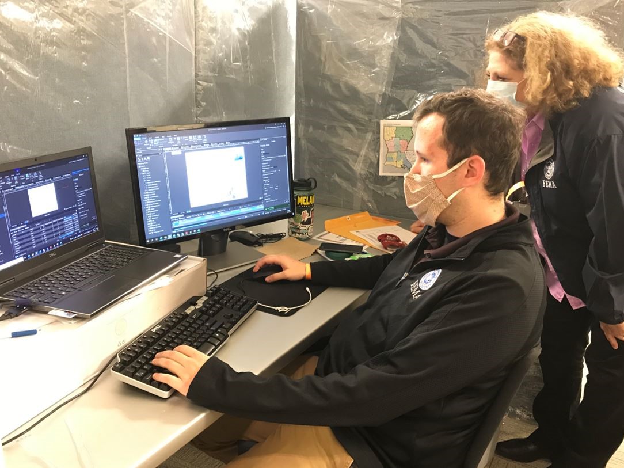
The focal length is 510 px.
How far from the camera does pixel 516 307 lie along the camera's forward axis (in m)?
1.00

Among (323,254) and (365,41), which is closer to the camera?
(323,254)

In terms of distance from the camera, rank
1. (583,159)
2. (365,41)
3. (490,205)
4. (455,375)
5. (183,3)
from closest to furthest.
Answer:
(455,375), (490,205), (583,159), (183,3), (365,41)

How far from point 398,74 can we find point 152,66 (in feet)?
3.23

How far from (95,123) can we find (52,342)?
31.4 inches

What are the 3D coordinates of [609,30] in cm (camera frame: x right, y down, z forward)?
(100, -69, 171)

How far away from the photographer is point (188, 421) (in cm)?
93

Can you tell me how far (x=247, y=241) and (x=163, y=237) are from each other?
40cm

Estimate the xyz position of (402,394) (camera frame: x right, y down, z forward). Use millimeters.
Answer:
(173, 308, 980)

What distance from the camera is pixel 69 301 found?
1.05 m

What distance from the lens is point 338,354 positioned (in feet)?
4.15

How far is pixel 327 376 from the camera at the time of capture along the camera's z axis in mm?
1027

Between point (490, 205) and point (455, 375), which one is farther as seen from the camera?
point (490, 205)

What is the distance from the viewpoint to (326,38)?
2226 mm

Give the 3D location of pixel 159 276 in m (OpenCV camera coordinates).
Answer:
(-0.36, 0.10, 1.22)

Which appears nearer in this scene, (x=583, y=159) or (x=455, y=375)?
(x=455, y=375)

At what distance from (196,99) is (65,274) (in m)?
0.95

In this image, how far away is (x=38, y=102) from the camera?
1332mm

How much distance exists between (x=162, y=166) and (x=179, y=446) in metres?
0.82

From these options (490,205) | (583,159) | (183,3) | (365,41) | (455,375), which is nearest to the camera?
(455,375)

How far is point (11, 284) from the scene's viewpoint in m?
1.09

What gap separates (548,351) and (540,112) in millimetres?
852

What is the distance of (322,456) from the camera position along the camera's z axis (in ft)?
3.50
